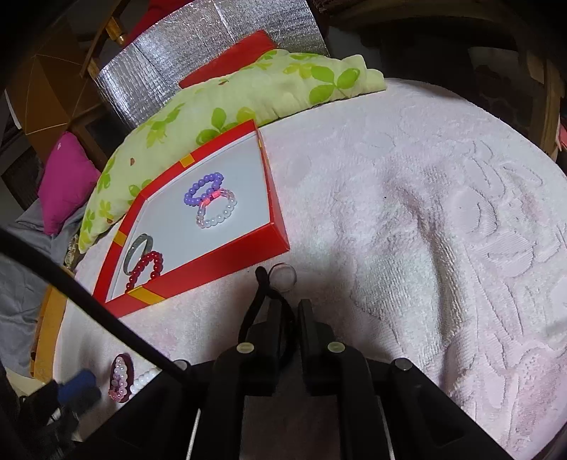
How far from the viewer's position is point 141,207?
1.135 ft

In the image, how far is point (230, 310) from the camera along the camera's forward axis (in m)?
0.145

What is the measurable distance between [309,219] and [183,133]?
0.334 metres

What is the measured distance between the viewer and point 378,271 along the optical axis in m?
0.123

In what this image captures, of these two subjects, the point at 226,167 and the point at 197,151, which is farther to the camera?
the point at 197,151

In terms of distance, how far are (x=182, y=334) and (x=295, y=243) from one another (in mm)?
114

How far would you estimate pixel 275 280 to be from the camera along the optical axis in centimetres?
14.6

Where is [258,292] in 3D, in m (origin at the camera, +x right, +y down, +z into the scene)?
(-0.019, 0.029, 0.139)

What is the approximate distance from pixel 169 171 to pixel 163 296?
27.3cm

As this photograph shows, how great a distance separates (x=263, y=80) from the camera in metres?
0.301

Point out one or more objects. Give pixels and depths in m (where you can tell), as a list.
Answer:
- black looped hair tie (260, 294)
- pale pink towel (425, 230): 0.124 m
- silver foil panel (213, 42)
- green floral pillow (248, 92): 0.308 m
- small clear ring (282, 278)

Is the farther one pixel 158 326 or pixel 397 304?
pixel 158 326

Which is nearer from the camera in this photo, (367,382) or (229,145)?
(367,382)

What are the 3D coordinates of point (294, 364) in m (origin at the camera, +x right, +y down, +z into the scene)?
(0.004, 0.063, 0.108)

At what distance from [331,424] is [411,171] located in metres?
0.200

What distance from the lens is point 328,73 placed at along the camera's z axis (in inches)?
11.38

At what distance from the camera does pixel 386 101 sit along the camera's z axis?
274 mm

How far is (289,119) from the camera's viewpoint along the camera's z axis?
1.099ft
